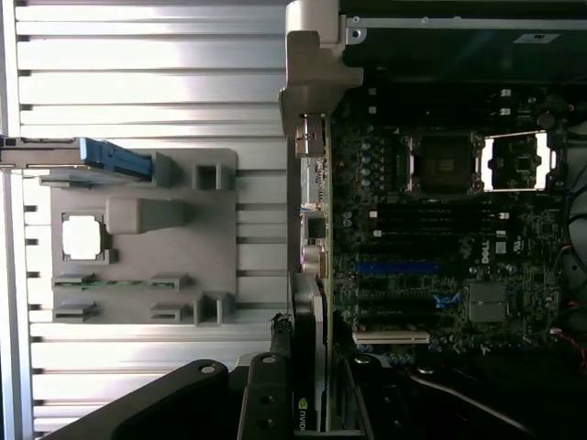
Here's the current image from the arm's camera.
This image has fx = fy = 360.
### Need depth of the spot at (359, 134) from the camera.
It's roughly 408 mm from the lens.

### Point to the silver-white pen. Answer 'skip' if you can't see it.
skip

### Which object, the spot at (163, 209) or the spot at (539, 213), has more distance to the camera?
Looks like the spot at (539, 213).

### Locate the gpu and estimate the distance from the camera (millimetres). Answer 'skip' if you can't see it.
(318, 321), 131 mm

### Going by depth from the camera, is the spot at (513, 27) the nearer one relative to the motherboard located at (413, 238)? Answer 'skip' if you can't see it.
yes

